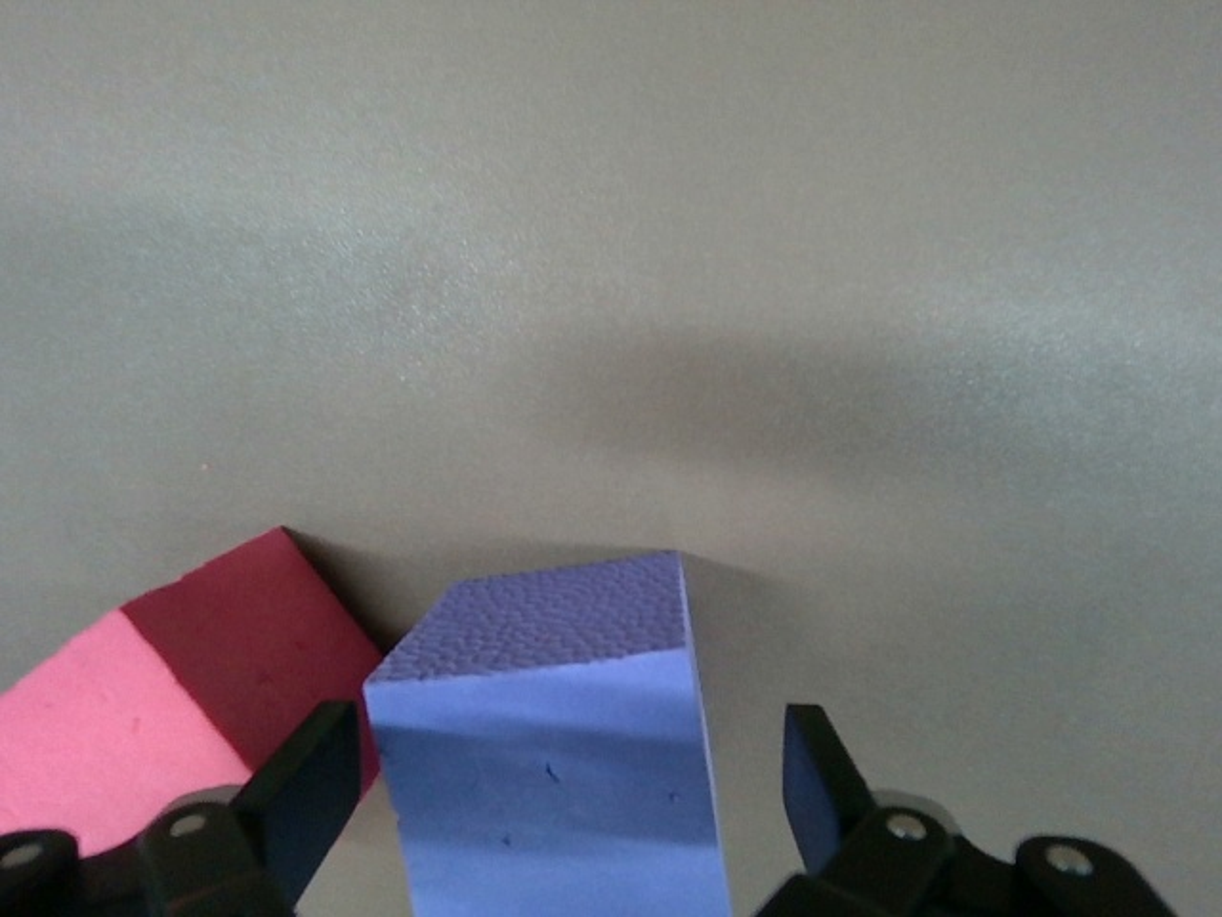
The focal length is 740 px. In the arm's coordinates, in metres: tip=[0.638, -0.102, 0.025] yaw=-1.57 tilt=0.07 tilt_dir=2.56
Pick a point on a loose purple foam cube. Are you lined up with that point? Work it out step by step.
Loose purple foam cube: at (545, 765)
Going straight down, the gripper lands at: (570, 746)
Gap right in the image ≈ -0.001 m
Gap up in the image ≈ 0.012 m, ignoring height (the point only appears below the landing spot because of the viewpoint)
Image right, in the arm's axes = (cos(yaw), sin(yaw)) = (cos(-1.57), sin(-1.57)) = (0.001, -1.000)
Image up, in the arm's axes = (-sin(yaw), cos(yaw)) = (1.000, 0.001)
Move = gap right · image right + gap up · image up = -0.001 · (0.001, -1.000) + 0.012 · (1.000, 0.001) = (0.012, 0.001) m
Goal = tip + move = (0.638, -0.102) + (0.012, 0.001) = (0.650, -0.101) m
Distance to move = √(0.012² + 0.001²) = 0.012 m
Lined up (within 0.02 m)? 0.012 < 0.02, so yes
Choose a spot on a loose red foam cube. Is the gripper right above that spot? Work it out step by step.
Loose red foam cube: at (191, 679)
Going straight down, the gripper lands at: (570, 746)
Gap right in the image ≈ -0.067 m
Gap up in the image ≈ 0.028 m
Image right, in the arm's axes = (cos(yaw), sin(yaw)) = (cos(-1.57), sin(-1.57)) = (0.001, -1.000)
Image up, in the arm's axes = (-sin(yaw), cos(yaw)) = (1.000, 0.001)
Move = gap right · image right + gap up · image up = -0.067 · (0.001, -1.000) + 0.028 · (1.000, 0.001) = (0.028, 0.067) m
Goal = tip + move = (0.638, -0.102) + (0.028, 0.067) = (0.666, -0.035) m
Distance to move = √(0.028² + 0.067²) = 0.073 m
Lined up (within 0.02 m)? 0.073 ≥ 0.02, so no
